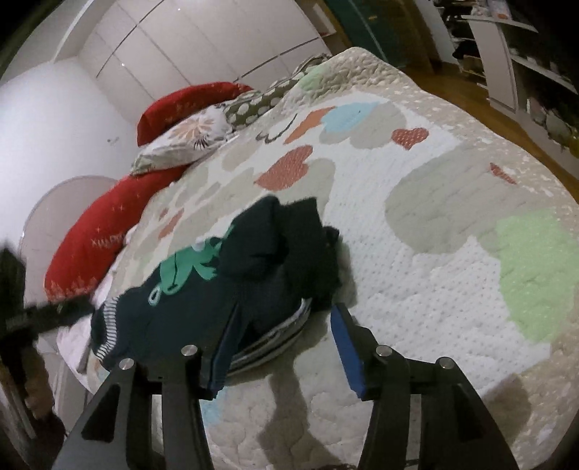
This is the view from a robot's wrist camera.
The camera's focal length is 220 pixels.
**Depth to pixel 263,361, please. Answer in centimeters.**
13.1 centimeters

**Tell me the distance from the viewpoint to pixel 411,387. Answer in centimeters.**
5.8 centimeters

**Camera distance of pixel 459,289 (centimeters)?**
9.6 centimeters

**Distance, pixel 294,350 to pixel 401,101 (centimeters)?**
33.7 centimeters

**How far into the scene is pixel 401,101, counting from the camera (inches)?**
9.3 inches

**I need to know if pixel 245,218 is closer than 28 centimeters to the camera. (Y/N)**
Y

